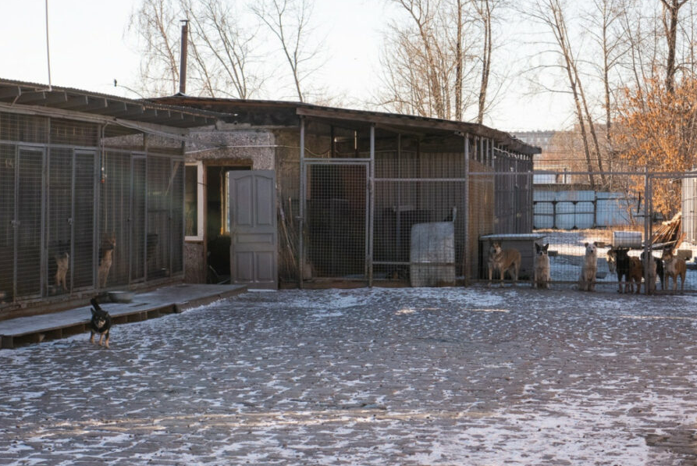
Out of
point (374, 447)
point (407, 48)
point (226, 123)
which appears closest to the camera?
point (374, 447)

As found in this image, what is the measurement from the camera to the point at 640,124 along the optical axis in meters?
34.6

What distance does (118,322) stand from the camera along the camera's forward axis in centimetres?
1422

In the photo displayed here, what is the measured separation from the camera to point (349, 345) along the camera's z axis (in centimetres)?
1199

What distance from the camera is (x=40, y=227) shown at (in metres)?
14.2

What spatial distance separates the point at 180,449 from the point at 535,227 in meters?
41.8

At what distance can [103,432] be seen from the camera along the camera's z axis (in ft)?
23.6

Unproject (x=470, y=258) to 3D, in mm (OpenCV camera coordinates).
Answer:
(2851, 604, 21543)

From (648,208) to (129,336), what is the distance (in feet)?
35.1

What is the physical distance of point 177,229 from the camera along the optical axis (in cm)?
1926

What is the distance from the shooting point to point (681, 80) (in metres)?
33.8

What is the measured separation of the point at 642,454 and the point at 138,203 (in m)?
12.5

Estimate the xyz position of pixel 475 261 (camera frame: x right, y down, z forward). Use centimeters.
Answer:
(310, 68, 2239)

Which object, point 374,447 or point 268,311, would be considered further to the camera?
point 268,311

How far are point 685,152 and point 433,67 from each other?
13.2m

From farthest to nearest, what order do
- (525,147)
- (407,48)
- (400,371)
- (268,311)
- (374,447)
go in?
1. (407,48)
2. (525,147)
3. (268,311)
4. (400,371)
5. (374,447)

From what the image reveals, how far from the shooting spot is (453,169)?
2430cm

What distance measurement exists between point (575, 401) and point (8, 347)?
7.16 m

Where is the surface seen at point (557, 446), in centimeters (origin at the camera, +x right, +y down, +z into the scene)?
(154, 158, 678)

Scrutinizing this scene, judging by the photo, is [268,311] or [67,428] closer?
[67,428]

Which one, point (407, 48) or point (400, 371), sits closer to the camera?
point (400, 371)

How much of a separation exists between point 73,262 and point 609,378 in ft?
30.0

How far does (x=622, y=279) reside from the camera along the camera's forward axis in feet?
67.8
